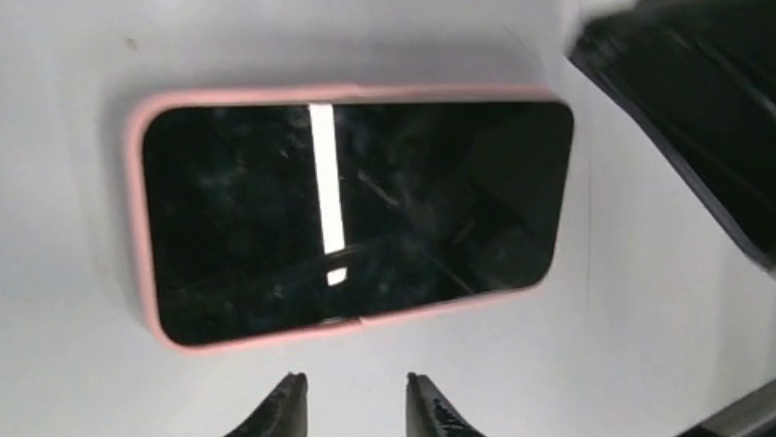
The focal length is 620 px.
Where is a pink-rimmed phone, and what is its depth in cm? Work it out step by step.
Position in the image: (303, 210)
Edges: (346, 85), (355, 326)
Apparent size = √((355 − 346)² + (326 − 85)²) = 241 px
True size ≈ 7.7 cm
Depth = focal length × true size ÷ apparent size = 620 × 7.7 ÷ 241 = 19.8 cm
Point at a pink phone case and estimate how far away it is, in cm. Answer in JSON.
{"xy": [343, 93], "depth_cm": 18.9}
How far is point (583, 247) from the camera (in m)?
0.260
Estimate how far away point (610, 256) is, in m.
0.269
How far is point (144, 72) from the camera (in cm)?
16.7
